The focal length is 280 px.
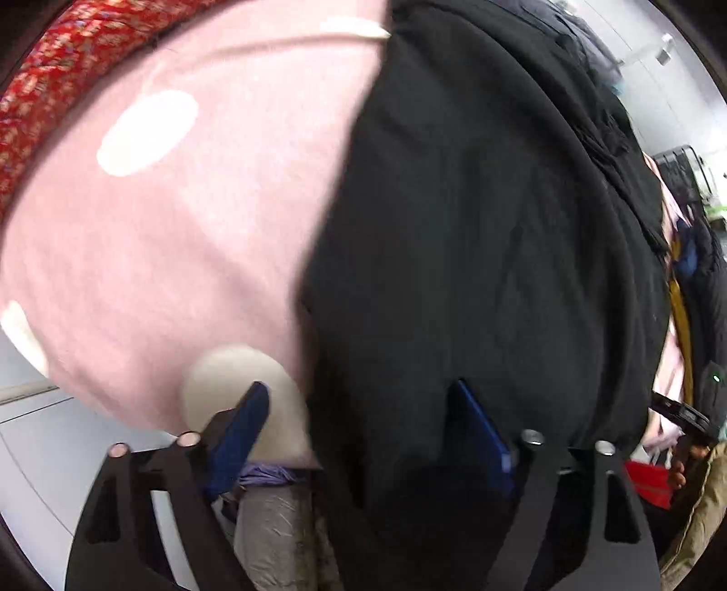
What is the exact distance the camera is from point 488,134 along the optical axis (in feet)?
0.617

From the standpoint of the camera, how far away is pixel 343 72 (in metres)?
0.169

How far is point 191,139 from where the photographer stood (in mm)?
141

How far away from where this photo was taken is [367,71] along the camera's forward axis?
0.175m

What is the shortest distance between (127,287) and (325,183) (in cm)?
14.4

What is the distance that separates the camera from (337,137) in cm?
16.7

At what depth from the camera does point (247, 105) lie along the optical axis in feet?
0.489

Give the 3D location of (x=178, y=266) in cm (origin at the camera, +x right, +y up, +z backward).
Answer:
(-10.9, 2.4, -13.9)

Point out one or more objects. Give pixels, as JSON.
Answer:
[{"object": "red floral garment", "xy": [54, 82]}, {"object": "black zip jacket", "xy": [477, 227]}]

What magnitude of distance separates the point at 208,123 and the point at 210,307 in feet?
0.433

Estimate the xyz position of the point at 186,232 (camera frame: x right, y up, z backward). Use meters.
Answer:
(-0.105, 0.044, -0.139)

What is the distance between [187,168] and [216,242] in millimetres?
61

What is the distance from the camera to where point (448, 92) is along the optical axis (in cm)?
18.5

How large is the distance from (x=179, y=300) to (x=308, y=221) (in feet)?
0.300

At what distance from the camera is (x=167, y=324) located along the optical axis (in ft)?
0.446
